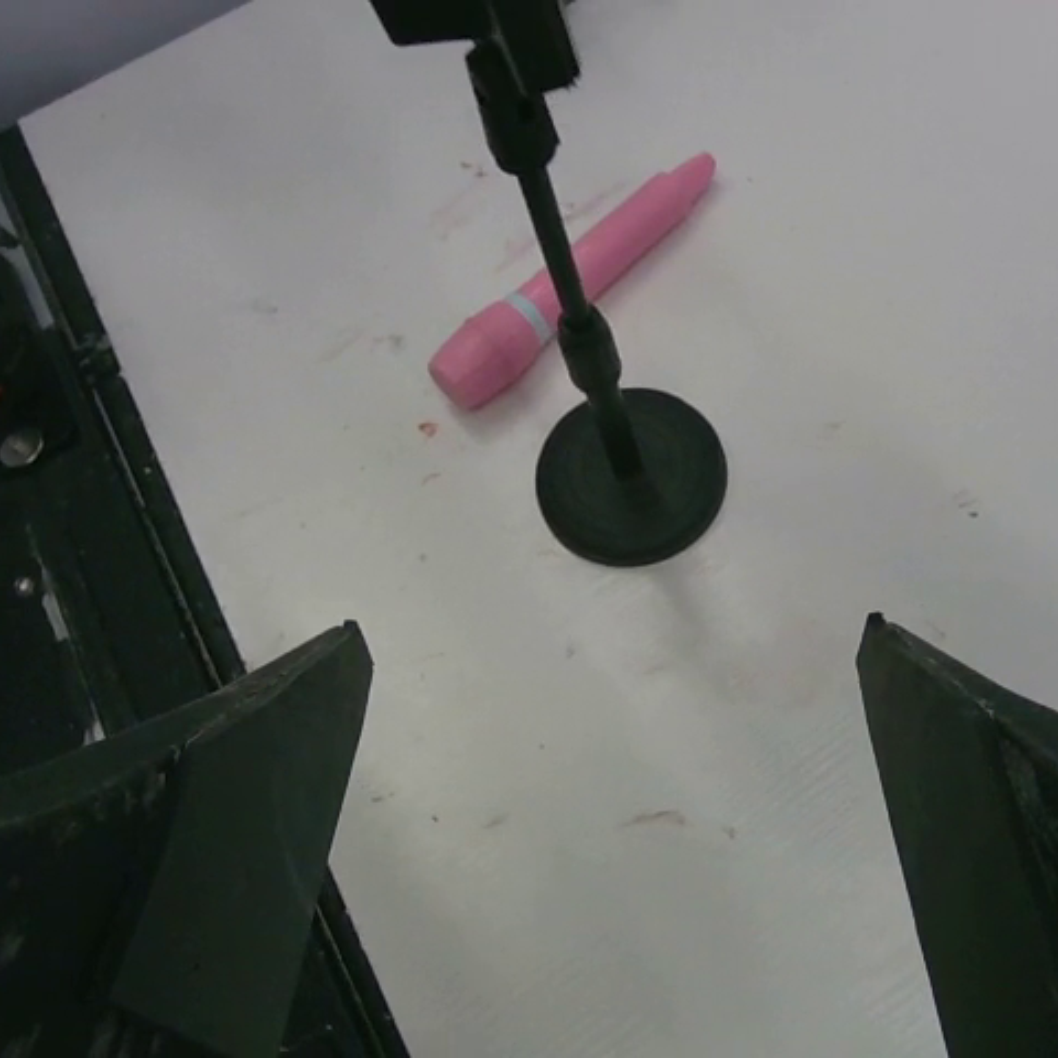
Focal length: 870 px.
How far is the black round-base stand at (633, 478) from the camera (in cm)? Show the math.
Physical size ≈ 10.6 cm
Edge pixels: (543, 508), (721, 449)
Apparent size = √((721 - 543)² + (508 - 449)²) = 188 px
Depth = focal length × physical size / apparent size = 870 × 10.6 / 188 = 49.1 cm
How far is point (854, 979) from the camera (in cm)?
39.0
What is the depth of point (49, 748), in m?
0.48
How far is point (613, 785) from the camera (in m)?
0.44
